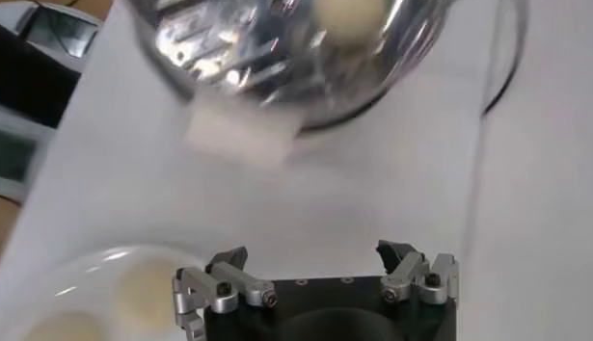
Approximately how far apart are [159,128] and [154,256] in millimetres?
172

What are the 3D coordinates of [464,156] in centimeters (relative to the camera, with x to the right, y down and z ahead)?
(27.5, -2.3, 51.9)

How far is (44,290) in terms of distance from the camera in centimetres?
36.7

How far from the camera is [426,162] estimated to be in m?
0.505

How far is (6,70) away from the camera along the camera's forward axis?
713 mm

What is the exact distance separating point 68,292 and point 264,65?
1.135ft

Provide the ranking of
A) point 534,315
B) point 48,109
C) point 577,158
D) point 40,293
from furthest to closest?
point 48,109
point 577,158
point 534,315
point 40,293

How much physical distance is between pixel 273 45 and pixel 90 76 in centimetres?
28.2

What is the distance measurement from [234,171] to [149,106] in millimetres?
148

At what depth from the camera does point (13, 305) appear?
0.363m

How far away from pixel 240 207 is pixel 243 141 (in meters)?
0.202

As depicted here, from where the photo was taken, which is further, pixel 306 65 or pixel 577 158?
pixel 577 158

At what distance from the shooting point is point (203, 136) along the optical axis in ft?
0.818

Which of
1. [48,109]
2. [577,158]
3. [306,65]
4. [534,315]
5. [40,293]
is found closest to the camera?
[306,65]

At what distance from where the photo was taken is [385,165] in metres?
0.491

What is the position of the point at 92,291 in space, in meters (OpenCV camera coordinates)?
(-0.245, 0.145, 0.373)

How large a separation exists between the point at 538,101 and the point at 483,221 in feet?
0.781

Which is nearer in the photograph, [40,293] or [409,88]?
[40,293]

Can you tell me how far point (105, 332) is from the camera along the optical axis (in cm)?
37.2

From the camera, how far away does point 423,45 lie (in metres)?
0.278

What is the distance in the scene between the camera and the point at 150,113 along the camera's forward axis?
1.440 feet

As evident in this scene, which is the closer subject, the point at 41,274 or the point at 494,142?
the point at 41,274

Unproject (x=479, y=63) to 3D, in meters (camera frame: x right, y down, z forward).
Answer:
(0.312, -0.183, 0.540)
